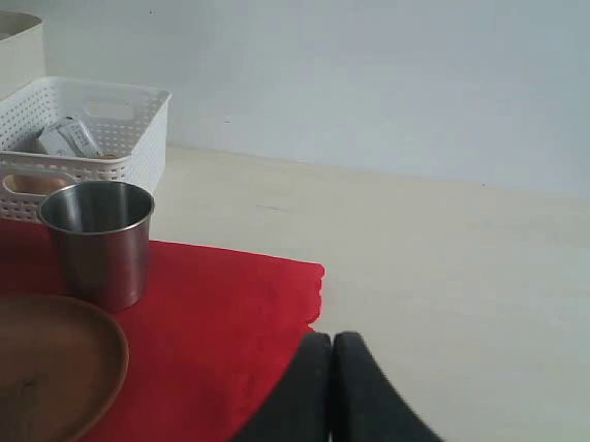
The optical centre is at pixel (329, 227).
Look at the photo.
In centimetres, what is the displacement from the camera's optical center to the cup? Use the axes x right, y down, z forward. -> (-18.6, -0.6, 40.9)
